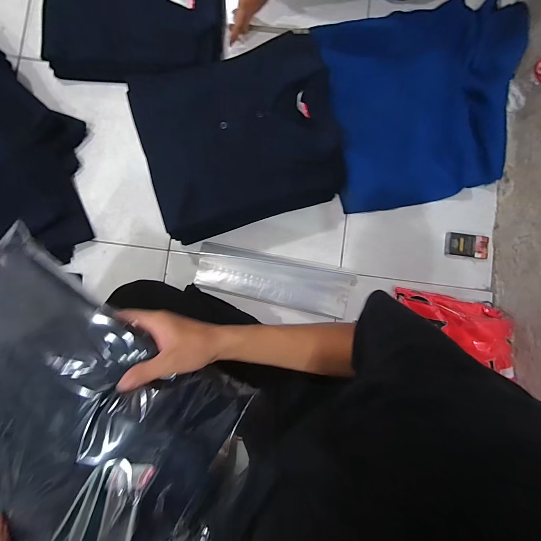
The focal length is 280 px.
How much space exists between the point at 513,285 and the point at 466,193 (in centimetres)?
23.7

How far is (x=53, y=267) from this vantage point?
365 mm

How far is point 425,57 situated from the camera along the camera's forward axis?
669 millimetres

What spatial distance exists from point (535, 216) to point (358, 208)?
1.200ft

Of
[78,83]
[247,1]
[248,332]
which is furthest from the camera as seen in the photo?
[78,83]

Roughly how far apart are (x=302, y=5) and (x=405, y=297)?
0.739 metres

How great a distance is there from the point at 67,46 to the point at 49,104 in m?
0.129

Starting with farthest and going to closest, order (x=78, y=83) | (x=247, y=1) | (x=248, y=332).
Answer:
(x=78, y=83), (x=247, y=1), (x=248, y=332)

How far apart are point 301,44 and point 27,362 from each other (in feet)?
2.179

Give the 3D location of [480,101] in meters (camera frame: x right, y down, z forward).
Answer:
(0.463, -0.373, 0.621)

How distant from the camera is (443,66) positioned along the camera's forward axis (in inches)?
25.98

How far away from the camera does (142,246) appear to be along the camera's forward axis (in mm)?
640

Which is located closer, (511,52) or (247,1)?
(247,1)

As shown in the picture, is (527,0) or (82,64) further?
(527,0)

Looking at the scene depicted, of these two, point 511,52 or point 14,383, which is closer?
point 14,383

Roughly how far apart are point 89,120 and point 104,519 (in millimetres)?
736

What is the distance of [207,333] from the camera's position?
0.338 m

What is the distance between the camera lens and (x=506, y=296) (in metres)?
0.645

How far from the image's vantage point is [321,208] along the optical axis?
26.48 inches

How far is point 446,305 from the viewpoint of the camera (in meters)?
0.612

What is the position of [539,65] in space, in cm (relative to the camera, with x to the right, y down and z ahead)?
(54.7, -41.7, 57.2)

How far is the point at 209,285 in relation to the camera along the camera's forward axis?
2.039ft

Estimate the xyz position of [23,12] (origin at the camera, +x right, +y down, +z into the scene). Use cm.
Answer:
(-56.4, -59.1, 64.3)
